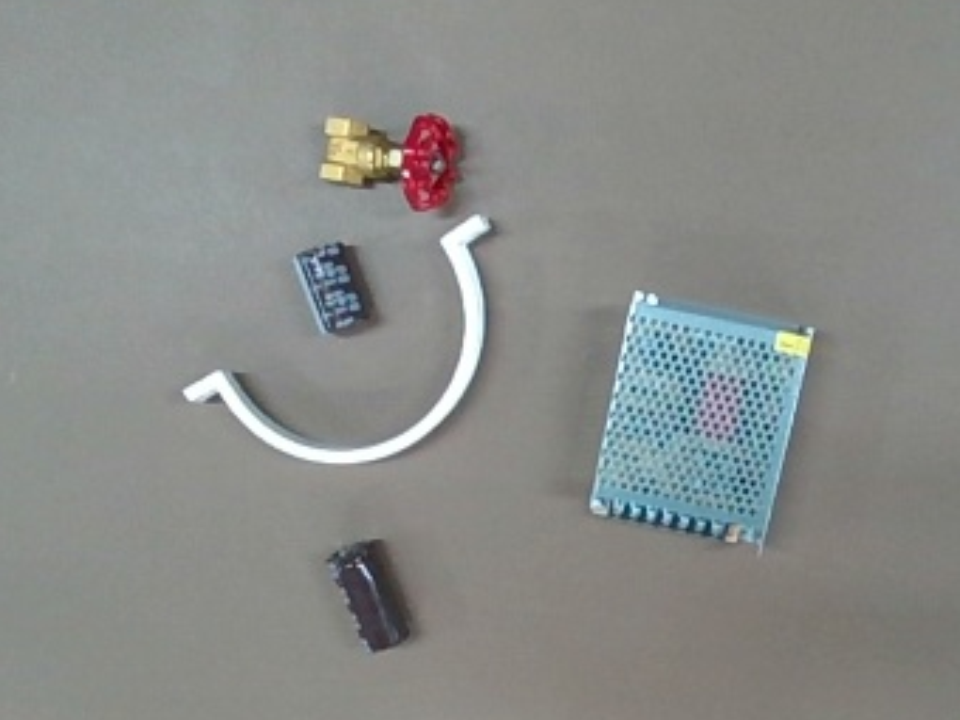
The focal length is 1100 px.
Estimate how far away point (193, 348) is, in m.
0.641
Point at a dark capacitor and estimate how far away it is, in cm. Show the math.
Location: (368, 594)
Edges: (353, 546), (388, 648)
Size in pixels = √((388 - 353)² + (648 - 546)²) = 108 px
Actual size ≈ 6.4 cm
Distance = focal length · actual size / size in pixels = 1100 · 6.4 / 108 = 65.2 cm
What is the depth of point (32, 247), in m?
0.635
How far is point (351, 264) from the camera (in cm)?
62.9
